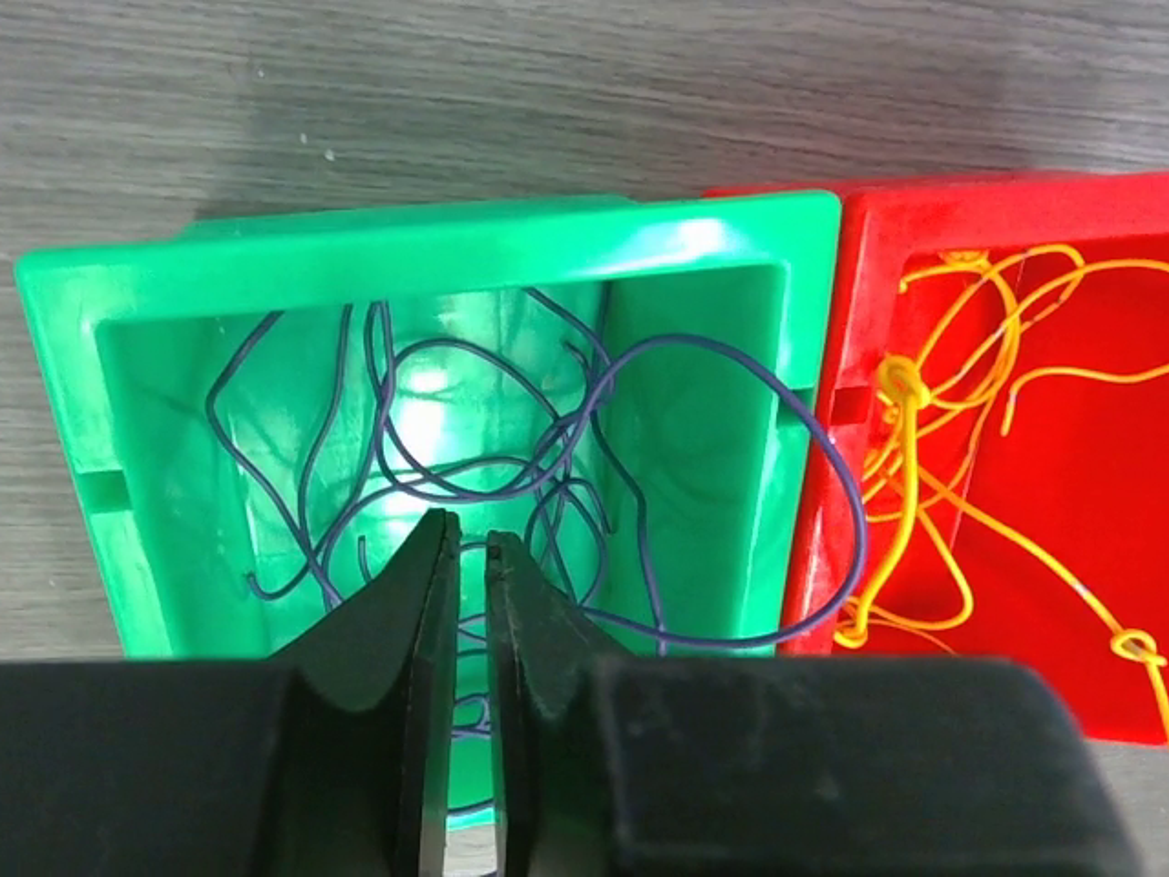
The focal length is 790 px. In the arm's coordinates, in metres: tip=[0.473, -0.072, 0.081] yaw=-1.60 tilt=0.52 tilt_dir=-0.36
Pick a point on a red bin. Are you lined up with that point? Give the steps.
Red bin: at (1120, 470)
Where the gripper would land: (427, 425)
Gap right in the picture ~ 0.168 m
Gap up in the picture ~ -0.006 m
Picture right, in the arm's axes = (cos(yaw), sin(yaw)) = (cos(-1.60), sin(-1.60)) = (-0.029, -1.000)
Picture up, in the arm's axes = (-sin(yaw), cos(yaw)) = (1.000, -0.029)
Move = gap right * picture right + gap up * picture up = 0.168 * (-0.029, -1.000) + (-0.006) * (1.000, -0.029) = (-0.011, -0.168) m
Goal = tip + move = (0.473, -0.072) + (-0.011, -0.168) = (0.462, -0.240) m
Distance to move = sqrt((-0.011)**2 + (-0.168)**2) = 0.168 m
Lined up (within 0.02 m)? 0.168 >= 0.02, so no
